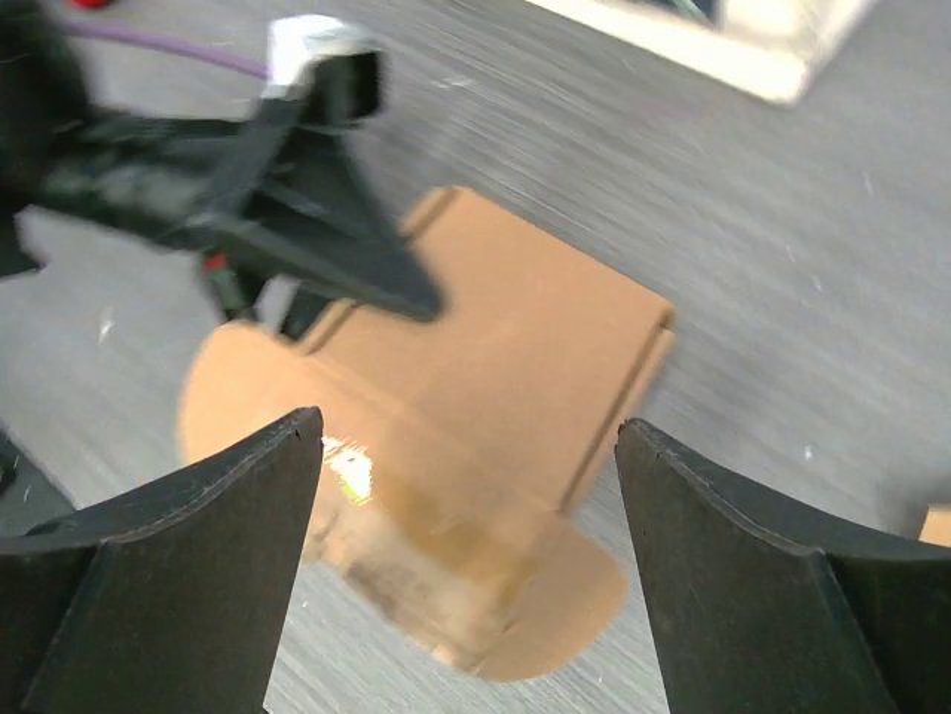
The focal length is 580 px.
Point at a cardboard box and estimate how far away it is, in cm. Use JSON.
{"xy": [470, 423], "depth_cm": 20.3}
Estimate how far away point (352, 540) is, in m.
0.194
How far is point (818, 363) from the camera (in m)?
0.306
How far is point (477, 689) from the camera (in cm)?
30.7
